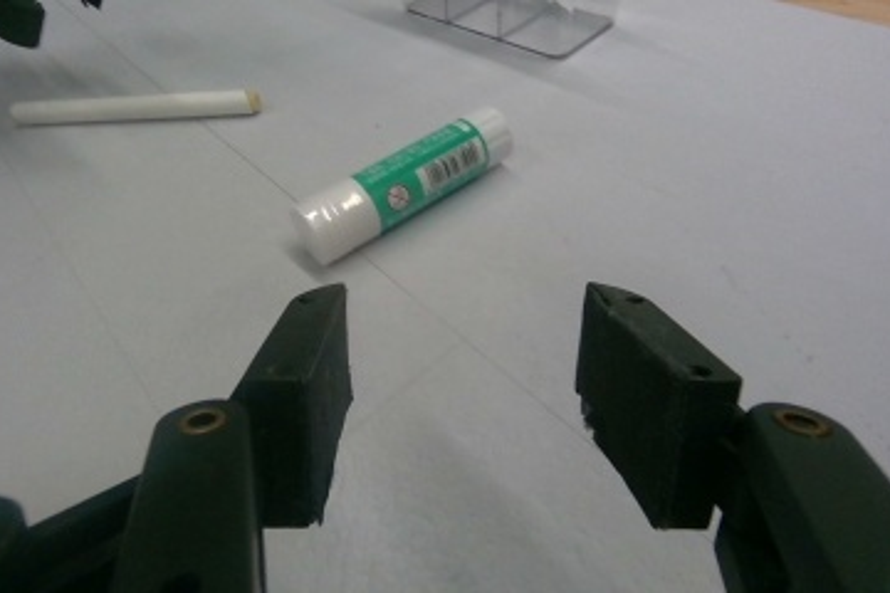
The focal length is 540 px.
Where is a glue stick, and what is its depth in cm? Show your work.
Pixel: (404, 184)
Opposite edges: (303, 240), (505, 125)
Apparent span = √((505 - 303)² + (240 - 125)²) = 232 px
Actual span ≈ 9.6 cm
Distance = focal length · actual span / apparent span = 540 · 9.6 / 232 = 22.3 cm
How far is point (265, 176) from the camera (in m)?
0.254
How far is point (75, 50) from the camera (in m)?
0.365
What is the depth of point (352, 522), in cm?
14.9
